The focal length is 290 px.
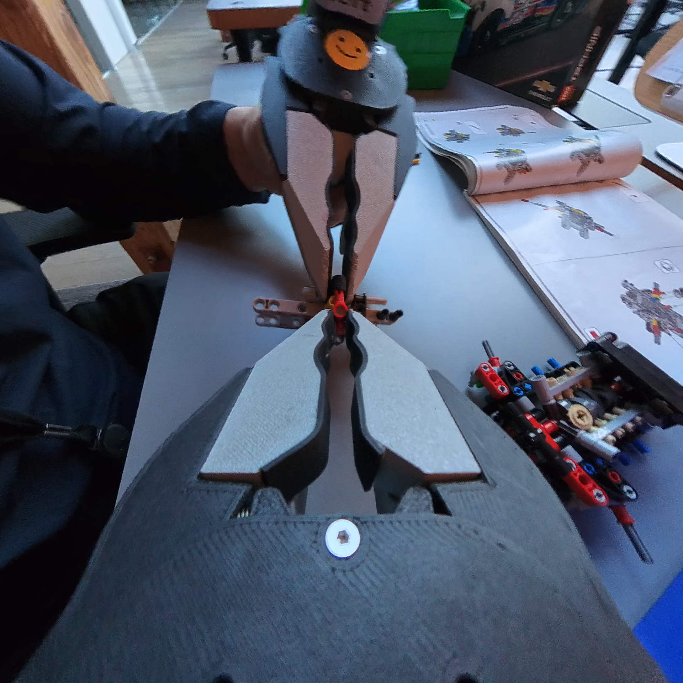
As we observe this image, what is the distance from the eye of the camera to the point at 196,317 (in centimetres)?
24.7

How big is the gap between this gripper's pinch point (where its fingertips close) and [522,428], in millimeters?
116

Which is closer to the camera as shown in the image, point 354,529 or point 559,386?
point 354,529

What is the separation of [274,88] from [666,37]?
0.491m

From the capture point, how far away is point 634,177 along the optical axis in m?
0.354

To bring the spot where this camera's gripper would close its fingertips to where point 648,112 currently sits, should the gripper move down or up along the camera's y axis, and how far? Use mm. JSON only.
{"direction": "up", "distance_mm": 357}

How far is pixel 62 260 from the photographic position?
4.604 ft

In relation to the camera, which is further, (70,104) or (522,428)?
(70,104)

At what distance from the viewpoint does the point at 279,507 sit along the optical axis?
2.25 inches

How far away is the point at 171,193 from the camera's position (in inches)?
11.44

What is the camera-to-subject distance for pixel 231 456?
67 mm

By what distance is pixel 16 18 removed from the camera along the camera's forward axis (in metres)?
0.619

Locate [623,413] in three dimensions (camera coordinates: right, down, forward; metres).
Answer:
(0.157, 0.040, 0.160)

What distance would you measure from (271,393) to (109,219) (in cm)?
37.4

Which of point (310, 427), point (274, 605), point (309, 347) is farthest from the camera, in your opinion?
point (309, 347)

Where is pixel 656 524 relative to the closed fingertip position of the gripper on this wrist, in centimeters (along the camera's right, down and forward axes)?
(17.1, 11.3, 0.3)

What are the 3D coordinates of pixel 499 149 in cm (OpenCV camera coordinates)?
(18.4, -22.4, 33.5)

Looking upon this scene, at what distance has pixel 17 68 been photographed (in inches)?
9.09

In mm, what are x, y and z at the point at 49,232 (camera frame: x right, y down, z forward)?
(-338, -126, 333)

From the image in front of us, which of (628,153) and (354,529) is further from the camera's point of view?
(628,153)

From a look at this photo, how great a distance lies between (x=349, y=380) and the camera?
8.25 inches

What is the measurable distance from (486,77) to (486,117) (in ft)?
0.606

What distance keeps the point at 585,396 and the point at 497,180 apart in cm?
25.7

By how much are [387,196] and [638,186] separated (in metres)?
0.390

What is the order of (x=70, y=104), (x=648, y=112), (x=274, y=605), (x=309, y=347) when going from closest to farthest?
(x=274, y=605) < (x=309, y=347) < (x=70, y=104) < (x=648, y=112)

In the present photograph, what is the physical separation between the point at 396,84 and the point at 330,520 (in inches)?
8.71

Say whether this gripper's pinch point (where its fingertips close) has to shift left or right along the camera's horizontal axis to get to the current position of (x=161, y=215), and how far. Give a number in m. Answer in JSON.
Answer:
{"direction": "left", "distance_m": 0.200}
